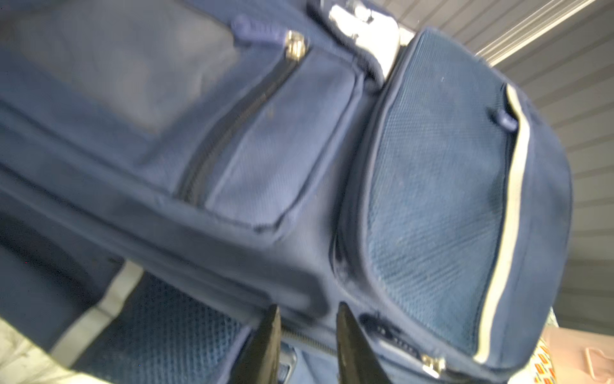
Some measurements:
Question: I'd like the distance from the camera to pixel (153,118). Answer in centimeters.
Answer: Roughly 8.2 centimeters

Question: Depth to pixel (102,159), please. Answer in centimeters.
Answer: Roughly 7.0 centimeters

Question: Quick sanity check: pixel (241,101) more than 21 centimeters out from the camera?
Answer: No

Question: What's the as-the-crow-flies distance from pixel (529,333) to pixel (292,171) (centimeters)?
Answer: Roughly 16.2 centimeters

Question: camera to pixel (292,171) distance pls
Answer in centimeters.
Answer: Roughly 8.9 centimeters

Question: Looking at this photo, what's the depth of pixel (529,333) (centimeters)?
Answer: Roughly 12.3 centimeters

Question: What's the z-distance of pixel (284,95) from the camera (centimeters)?
Answer: Roughly 9.6 centimeters

